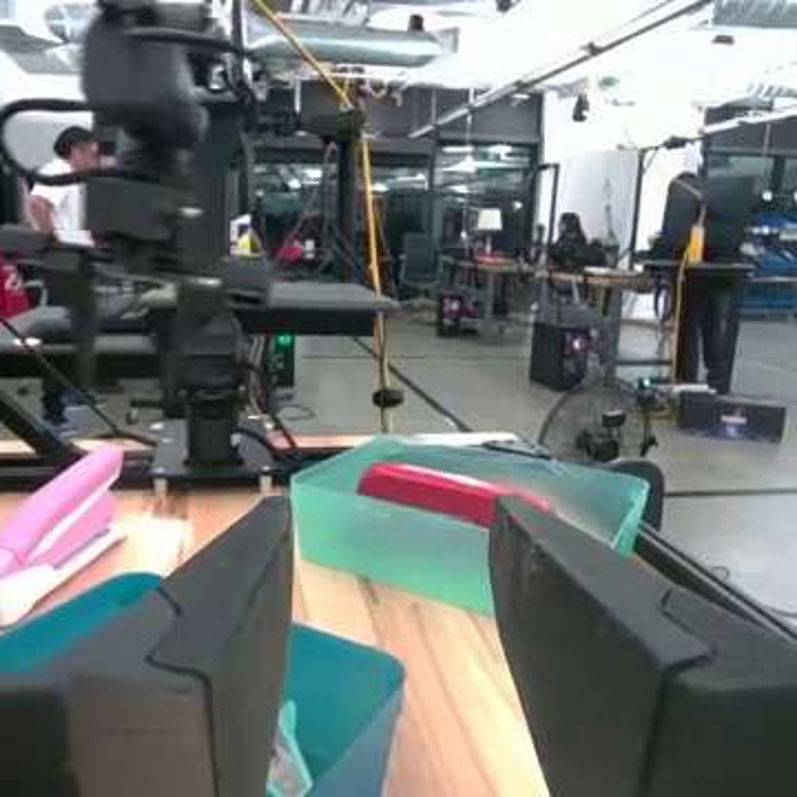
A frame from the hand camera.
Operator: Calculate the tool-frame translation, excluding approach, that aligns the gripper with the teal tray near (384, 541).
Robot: 2.9 cm right and 23.5 cm down
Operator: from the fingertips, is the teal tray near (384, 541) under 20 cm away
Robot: no
